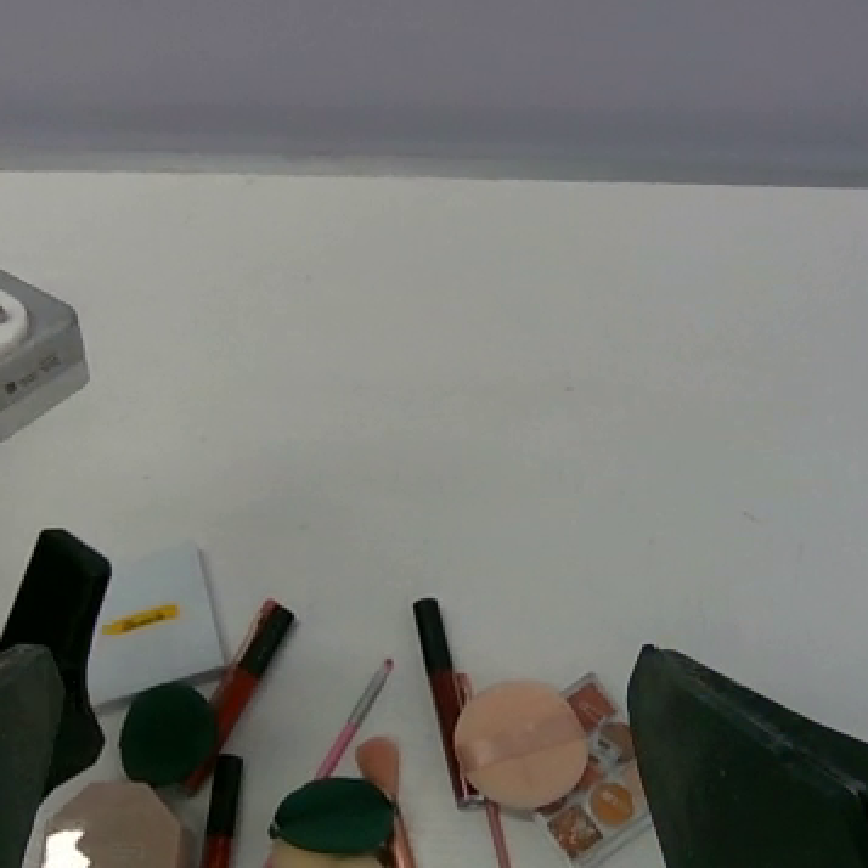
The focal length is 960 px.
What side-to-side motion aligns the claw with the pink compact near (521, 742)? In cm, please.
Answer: Right 8.2 centimetres
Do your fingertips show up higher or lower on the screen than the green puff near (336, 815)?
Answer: Higher
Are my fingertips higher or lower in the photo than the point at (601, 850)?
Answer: Higher
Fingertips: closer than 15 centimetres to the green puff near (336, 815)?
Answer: No
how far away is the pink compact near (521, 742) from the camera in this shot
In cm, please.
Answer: Around 43.1 centimetres
